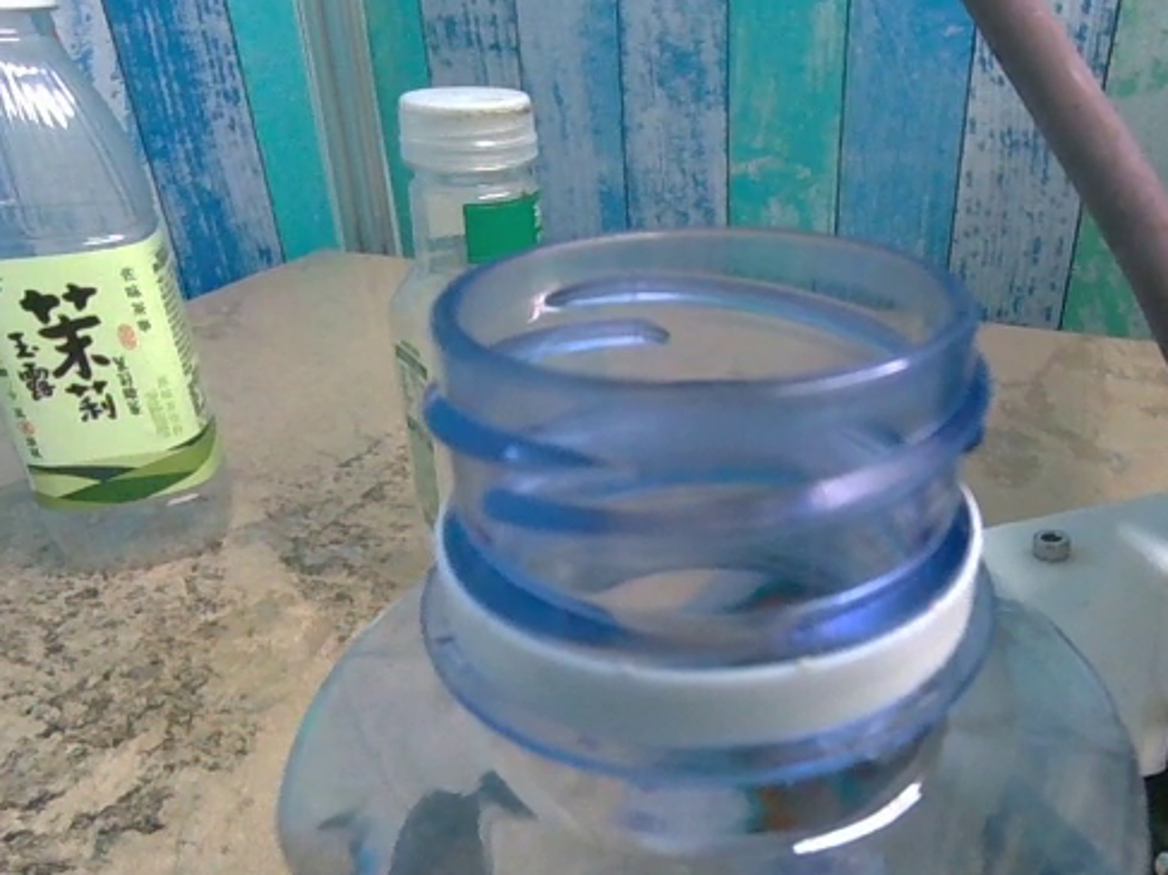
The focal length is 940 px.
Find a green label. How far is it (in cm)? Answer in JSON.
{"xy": [85, 348], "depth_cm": 30.3}
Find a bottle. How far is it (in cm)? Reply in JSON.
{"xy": [63, 276], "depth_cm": 29.1}
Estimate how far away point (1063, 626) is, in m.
0.111
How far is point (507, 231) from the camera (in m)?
0.288
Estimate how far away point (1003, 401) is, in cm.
49.5
